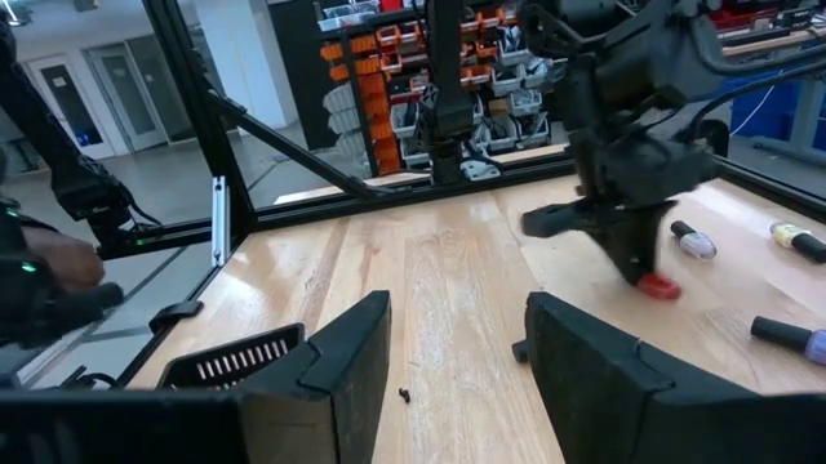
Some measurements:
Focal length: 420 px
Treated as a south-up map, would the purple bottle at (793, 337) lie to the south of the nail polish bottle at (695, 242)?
No

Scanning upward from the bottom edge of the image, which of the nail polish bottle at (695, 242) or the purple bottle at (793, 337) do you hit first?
The purple bottle

